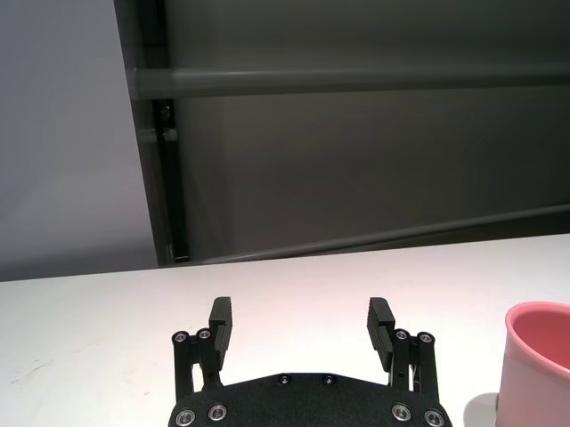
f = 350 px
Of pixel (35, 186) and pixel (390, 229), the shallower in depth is pixel (35, 186).
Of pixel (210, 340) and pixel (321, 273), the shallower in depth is pixel (210, 340).
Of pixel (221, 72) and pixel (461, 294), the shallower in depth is pixel (461, 294).
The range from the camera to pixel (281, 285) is 400 mm.
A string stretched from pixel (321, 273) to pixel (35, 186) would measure 366 mm.
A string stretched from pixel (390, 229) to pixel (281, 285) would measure 692 mm.
